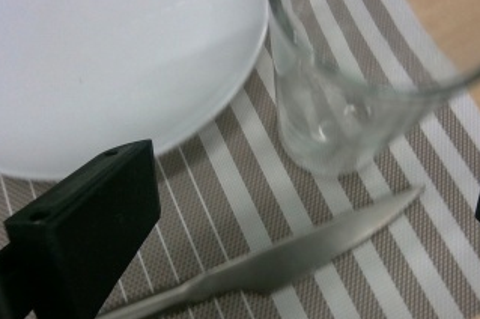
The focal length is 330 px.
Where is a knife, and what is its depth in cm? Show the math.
Pixel: (264, 270)
Endpoints: (257, 251), (273, 291)
Span in pixels = √((273 - 257)² + (291 - 251)²) = 43 px
Real span ≈ 2.1 cm
Depth = focal length × real span / span in pixels = 330 × 2.1 / 43 = 16.1 cm
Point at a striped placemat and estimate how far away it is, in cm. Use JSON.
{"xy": [429, 274], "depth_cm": 16.4}
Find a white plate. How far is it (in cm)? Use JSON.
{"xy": [115, 44], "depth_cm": 19.2}
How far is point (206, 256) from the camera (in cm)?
16.3
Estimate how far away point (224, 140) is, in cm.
18.0
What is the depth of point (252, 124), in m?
0.183
